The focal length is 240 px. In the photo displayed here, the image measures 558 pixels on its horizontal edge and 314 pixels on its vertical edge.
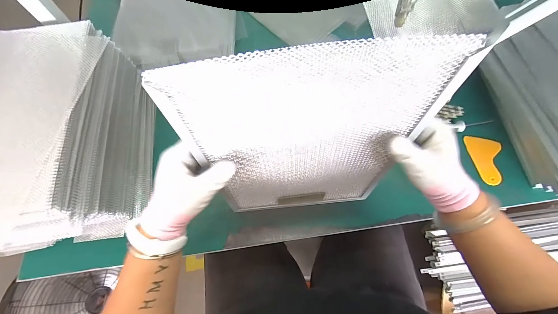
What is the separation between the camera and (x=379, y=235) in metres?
0.588

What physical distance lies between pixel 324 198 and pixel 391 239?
27.6 cm

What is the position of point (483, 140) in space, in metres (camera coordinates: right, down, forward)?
(0.415, -0.034, 0.490)

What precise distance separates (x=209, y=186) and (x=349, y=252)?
0.428 metres

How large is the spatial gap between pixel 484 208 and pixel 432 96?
17.3 cm

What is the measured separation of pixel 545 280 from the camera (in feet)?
0.909

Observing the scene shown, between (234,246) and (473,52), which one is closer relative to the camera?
(473,52)

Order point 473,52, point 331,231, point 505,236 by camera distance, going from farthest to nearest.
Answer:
point 331,231 → point 505,236 → point 473,52

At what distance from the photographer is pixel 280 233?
0.457 meters

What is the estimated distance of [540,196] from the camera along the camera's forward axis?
1.464 ft

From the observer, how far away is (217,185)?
0.881 ft

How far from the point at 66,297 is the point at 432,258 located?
44.42 inches

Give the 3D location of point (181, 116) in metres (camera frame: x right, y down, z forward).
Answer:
(-0.086, -0.036, 0.213)

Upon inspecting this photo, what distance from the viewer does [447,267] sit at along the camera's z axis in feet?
1.825

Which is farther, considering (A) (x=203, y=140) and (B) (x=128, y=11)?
(B) (x=128, y=11)

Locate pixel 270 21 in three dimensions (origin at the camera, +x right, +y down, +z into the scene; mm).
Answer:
(-25, -417, 743)

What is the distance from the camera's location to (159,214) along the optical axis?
0.919ft

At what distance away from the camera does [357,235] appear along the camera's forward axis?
22.71 inches

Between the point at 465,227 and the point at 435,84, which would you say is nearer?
the point at 435,84

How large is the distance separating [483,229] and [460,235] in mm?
29

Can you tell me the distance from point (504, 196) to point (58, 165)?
0.795 m

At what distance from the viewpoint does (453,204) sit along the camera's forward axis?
0.968ft

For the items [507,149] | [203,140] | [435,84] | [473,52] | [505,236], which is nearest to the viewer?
[473,52]
